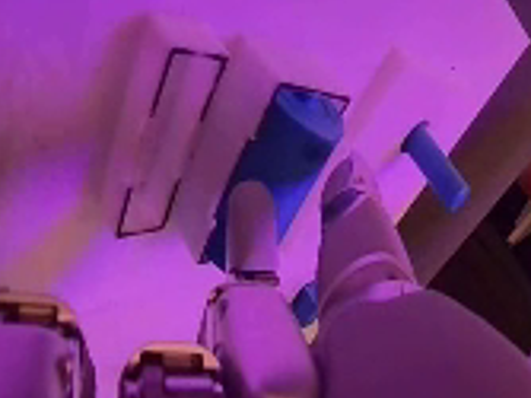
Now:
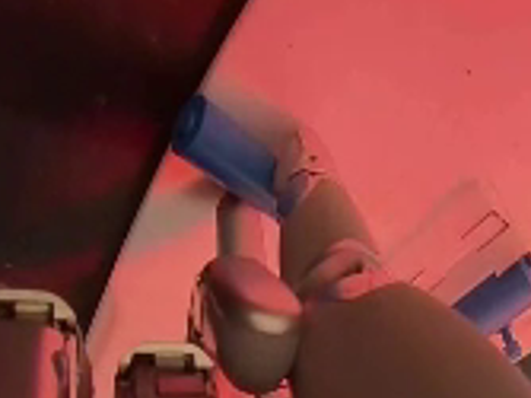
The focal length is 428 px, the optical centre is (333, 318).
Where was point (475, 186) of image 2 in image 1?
[149, 29]
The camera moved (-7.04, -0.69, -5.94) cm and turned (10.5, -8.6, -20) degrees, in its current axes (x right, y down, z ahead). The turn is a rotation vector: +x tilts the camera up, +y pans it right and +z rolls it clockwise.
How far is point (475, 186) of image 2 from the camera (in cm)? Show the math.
Match in image 1: (149, 29)
Lens distortion: too large to triangulate
Estimated depth ~ 16.7 cm
